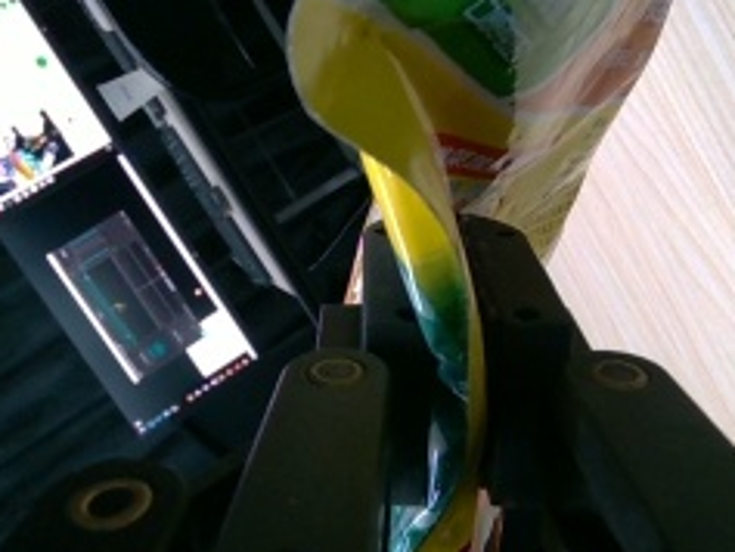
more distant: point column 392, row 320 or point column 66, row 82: point column 66, row 82
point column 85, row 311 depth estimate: 1.82 meters
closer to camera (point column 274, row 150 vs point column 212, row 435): point column 212, row 435
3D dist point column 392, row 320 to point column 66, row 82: 1.92 meters
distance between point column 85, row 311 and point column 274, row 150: 0.77 meters
